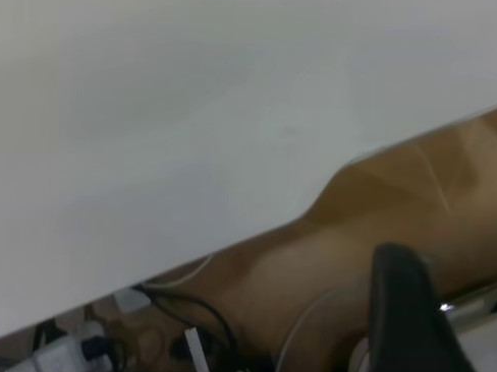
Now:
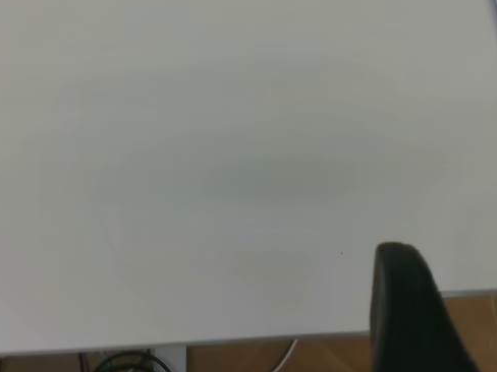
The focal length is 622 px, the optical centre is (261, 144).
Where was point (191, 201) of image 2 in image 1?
[75, 143]
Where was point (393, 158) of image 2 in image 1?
[274, 33]
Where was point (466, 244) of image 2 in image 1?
[367, 103]
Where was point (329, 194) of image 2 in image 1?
[218, 92]
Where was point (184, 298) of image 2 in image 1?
[101, 245]
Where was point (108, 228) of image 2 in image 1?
out of view
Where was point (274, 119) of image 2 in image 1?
[136, 25]
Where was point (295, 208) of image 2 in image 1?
[188, 118]
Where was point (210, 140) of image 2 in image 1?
[72, 70]
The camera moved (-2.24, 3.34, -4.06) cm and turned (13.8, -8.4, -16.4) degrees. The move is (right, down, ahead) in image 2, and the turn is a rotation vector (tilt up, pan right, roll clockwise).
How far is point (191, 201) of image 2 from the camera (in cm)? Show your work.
In image 1: (75, 143)
Lens distortion: small
With the camera's turn undone = (75, 143) rotated by (-13.8, 8.4, 16.4) degrees = (154, 252)
Disparity in y = 252 - 201 = 51 px
Pixels from centre = 252 - 144 = 108 px
Depth = (focal length * move down - pixels from centre * move ahead) / disparity = (622 * 3.34 - 108 * (-4.06)) / 51 = (2077.48 - (-438.48)) / 51 = 2515.96 / 51 = 49.3 cm
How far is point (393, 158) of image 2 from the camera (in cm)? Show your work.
In image 1: (274, 33)
Lens distortion: small
With the camera's turn undone = (274, 33) rotated by (-13.8, 8.4, 16.4) degrees = (374, 203)
Disparity in y = 203 - 158 = 45 px
Pixels from centre = 203 - 144 = 59 px
Depth = (focal length * move down - pixels from centre * move ahead) / disparity = (622 * 3.34 - 59 * (-4.06)) / 45 = (2077.48 - (-239.54)) / 45 = 2317.02 / 45 = 51.5 cm
